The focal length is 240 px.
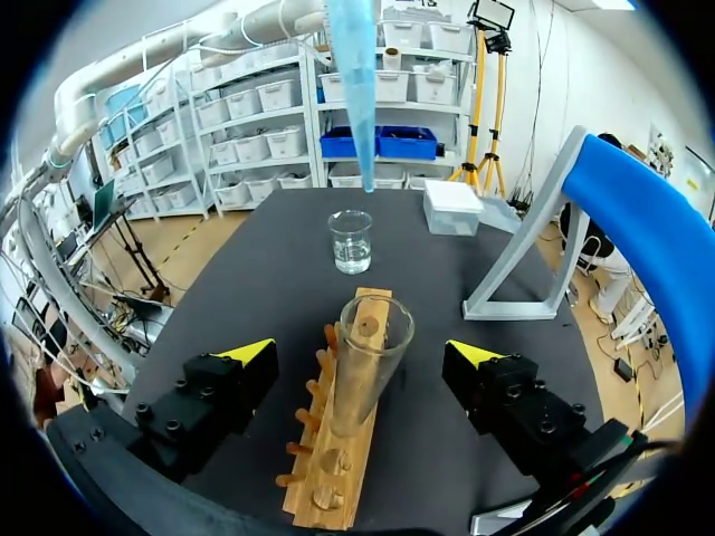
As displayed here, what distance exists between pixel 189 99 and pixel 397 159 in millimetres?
2033

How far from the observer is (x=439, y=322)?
0.299 metres

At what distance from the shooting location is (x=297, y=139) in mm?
1626

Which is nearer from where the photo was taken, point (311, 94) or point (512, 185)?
point (311, 94)

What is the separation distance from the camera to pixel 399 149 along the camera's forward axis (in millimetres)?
1527

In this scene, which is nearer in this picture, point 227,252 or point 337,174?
point 227,252

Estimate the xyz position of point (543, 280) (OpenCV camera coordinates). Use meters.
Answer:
(0.334, 0.037, 0.338)

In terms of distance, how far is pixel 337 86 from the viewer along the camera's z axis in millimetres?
1328

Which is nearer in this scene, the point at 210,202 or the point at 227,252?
the point at 227,252

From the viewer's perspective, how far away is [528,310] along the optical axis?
0.280 metres

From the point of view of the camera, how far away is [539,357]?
0.233 meters

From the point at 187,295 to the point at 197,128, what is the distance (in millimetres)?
2147

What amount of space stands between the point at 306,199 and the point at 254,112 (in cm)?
160.3

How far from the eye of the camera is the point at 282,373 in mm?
249

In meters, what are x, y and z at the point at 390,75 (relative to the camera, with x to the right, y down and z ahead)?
(0.181, -1.177, 1.150)

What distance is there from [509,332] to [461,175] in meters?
1.761

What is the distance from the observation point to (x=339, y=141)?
1543 mm
